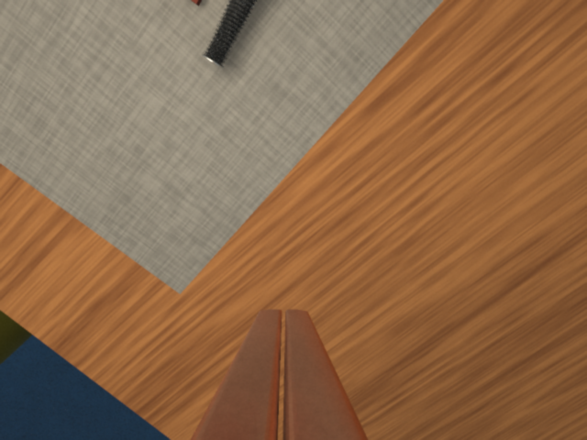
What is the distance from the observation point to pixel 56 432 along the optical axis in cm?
118.0

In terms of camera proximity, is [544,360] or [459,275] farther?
[544,360]

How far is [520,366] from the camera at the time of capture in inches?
13.26

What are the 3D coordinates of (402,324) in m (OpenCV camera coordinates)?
(0.092, 0.088, 0.323)

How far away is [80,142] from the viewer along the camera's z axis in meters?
0.28

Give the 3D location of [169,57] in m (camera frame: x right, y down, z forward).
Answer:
(-0.084, -0.110, 0.257)

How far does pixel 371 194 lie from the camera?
0.944 ft

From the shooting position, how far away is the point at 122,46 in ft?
0.84

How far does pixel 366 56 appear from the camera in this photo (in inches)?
10.13

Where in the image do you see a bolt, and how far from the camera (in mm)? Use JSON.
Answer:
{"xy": [228, 29], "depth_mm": 237}

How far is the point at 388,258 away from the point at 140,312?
0.687 feet

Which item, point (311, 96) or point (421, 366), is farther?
point (421, 366)

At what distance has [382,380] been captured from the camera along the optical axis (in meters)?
0.34

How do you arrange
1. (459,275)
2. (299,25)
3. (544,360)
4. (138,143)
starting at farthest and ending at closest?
(544,360)
(459,275)
(138,143)
(299,25)

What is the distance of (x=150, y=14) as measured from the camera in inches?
9.81

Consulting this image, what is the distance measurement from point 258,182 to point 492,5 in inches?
7.66

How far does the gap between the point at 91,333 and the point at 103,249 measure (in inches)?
3.16

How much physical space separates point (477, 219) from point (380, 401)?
187 mm
